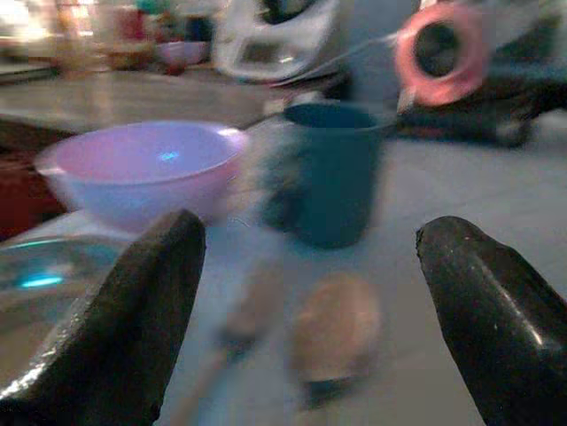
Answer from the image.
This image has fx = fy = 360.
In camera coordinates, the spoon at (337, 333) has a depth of 7.2 inches.
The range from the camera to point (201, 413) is 6.1 inches.
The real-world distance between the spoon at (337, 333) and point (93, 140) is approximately 9.7 inches.
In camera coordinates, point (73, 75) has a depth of 35.9 inches.
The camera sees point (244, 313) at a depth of 8.0 inches.
